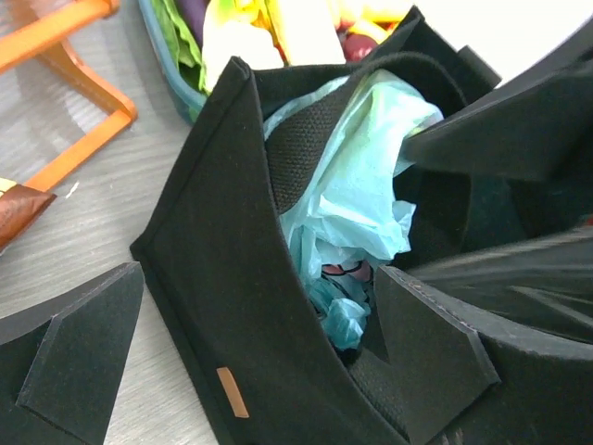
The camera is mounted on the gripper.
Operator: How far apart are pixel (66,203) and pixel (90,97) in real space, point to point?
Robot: 0.150 meters
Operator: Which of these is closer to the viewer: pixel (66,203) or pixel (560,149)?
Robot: pixel (560,149)
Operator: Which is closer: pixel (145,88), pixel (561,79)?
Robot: pixel (561,79)
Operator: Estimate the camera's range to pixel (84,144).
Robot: 0.442 meters
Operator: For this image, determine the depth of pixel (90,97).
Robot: 0.487 meters
